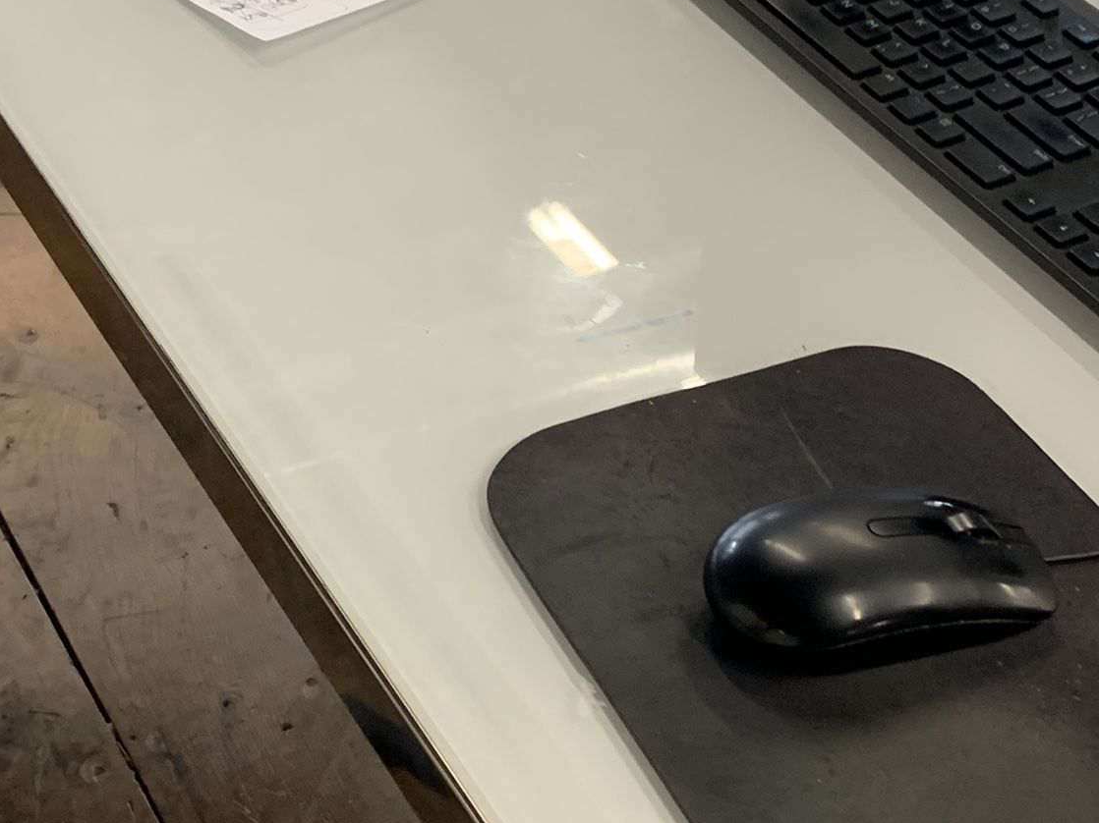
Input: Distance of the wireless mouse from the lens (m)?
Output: 0.833
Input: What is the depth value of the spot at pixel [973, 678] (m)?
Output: 0.853
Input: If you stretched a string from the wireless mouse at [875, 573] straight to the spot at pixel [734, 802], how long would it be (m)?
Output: 0.090
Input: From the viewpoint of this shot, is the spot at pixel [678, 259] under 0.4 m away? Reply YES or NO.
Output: NO
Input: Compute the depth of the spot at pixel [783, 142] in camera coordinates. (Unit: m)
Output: 1.025
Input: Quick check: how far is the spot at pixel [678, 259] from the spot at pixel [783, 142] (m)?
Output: 0.087
